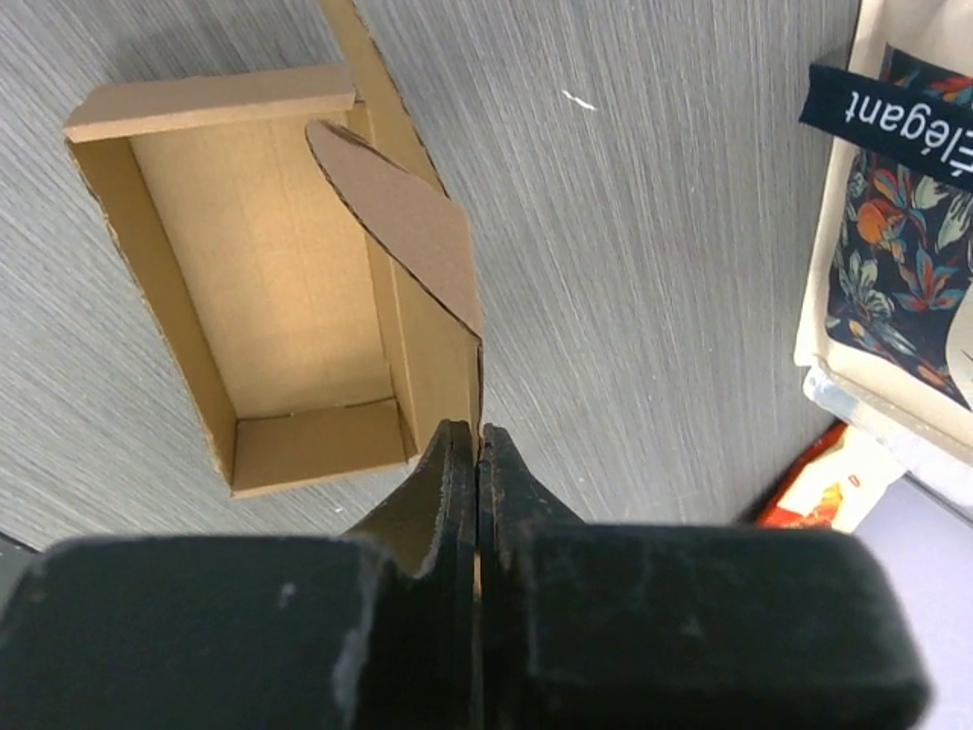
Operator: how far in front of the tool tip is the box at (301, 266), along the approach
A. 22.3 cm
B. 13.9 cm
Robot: B.
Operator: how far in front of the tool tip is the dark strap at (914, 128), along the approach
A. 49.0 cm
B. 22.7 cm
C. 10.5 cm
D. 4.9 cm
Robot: B.
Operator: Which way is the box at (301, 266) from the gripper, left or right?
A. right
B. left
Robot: B.
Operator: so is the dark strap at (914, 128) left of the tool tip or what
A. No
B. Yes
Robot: A.
